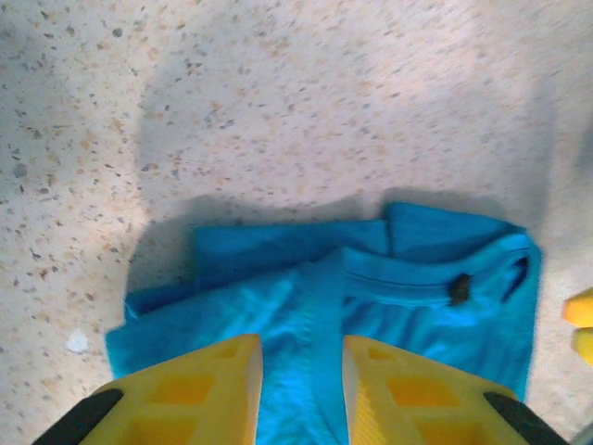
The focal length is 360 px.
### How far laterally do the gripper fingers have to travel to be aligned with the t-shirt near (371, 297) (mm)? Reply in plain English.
34 mm right, more or less.

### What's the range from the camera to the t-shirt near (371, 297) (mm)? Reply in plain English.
About 175 mm.

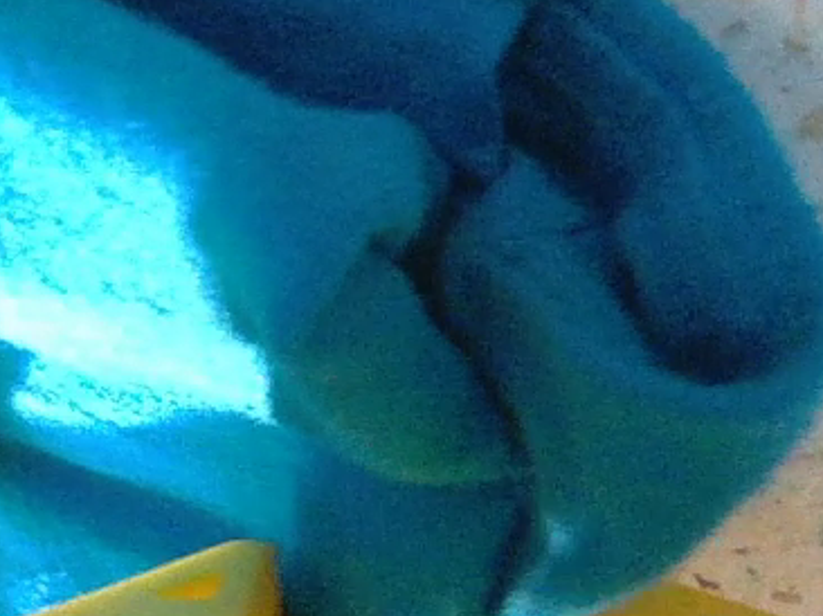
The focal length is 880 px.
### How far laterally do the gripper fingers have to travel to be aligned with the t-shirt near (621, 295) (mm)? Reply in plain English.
19 mm right, more or less.

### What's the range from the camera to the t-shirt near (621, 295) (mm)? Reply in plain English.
About 73 mm.

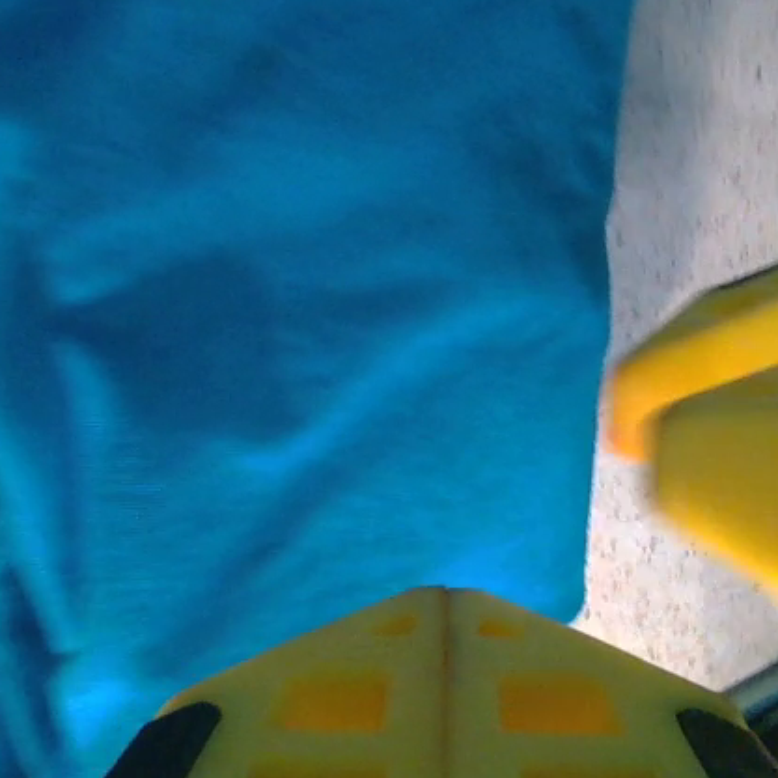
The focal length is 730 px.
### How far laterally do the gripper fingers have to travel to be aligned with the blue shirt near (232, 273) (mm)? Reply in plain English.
40 mm left, more or less.

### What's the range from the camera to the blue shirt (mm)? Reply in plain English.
About 135 mm.

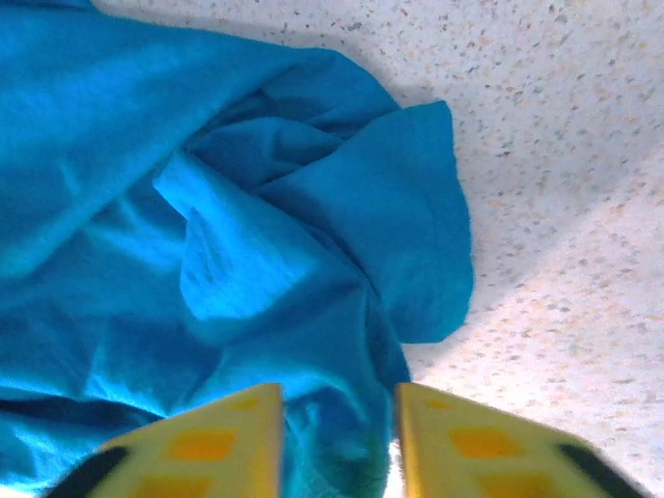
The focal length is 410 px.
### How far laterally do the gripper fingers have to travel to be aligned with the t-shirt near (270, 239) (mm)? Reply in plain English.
26 mm left, more or less.

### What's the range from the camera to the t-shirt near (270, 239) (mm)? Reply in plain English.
About 153 mm.

